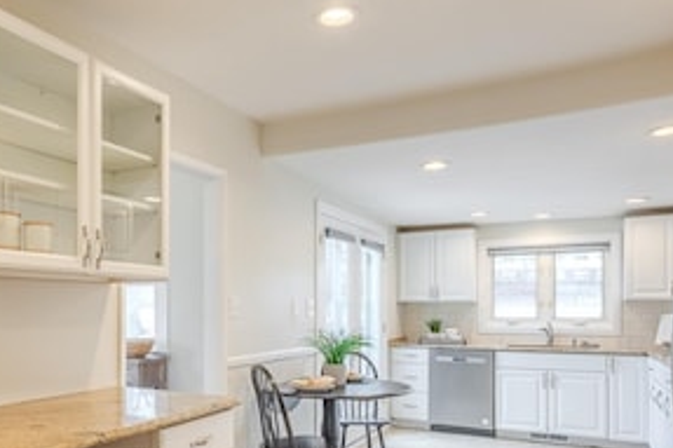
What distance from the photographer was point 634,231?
21.8 ft

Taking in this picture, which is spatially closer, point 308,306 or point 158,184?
point 158,184

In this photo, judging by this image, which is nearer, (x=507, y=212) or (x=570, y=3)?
(x=570, y=3)

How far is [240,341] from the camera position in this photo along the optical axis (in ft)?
11.7

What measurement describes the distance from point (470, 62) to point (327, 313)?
8.59 feet

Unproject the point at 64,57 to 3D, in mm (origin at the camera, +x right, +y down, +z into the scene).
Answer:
(-914, -553, 1973)

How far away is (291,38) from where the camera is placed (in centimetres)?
281

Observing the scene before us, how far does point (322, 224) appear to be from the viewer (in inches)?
196

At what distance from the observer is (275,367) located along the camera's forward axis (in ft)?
13.2

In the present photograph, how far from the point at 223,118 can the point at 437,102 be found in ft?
3.86

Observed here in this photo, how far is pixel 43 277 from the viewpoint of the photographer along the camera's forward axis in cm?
205

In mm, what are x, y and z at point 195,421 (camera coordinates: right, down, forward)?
(-475, 665, 1928)

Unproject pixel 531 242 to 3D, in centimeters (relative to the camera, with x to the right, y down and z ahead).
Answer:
(199, 26, 714)

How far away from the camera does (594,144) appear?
4.06 metres

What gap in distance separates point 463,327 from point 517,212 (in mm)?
1495

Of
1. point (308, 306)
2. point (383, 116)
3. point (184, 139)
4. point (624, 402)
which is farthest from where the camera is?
point (624, 402)

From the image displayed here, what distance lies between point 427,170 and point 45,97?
3.04m

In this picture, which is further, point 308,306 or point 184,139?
point 308,306

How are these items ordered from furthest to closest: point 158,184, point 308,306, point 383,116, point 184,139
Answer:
1. point 308,306
2. point 383,116
3. point 184,139
4. point 158,184

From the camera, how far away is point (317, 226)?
4.87 m

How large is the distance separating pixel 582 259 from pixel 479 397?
1.84 metres

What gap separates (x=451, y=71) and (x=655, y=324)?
4619mm

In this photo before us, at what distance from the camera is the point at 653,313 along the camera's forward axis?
266 inches
